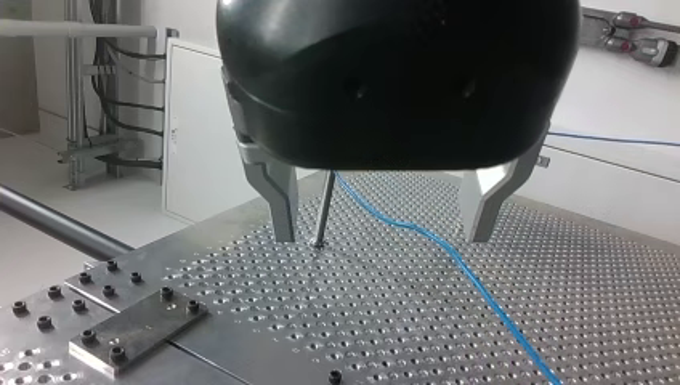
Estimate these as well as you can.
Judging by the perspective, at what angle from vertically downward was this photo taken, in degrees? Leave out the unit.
69

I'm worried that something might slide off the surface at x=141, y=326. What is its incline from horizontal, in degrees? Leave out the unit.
1

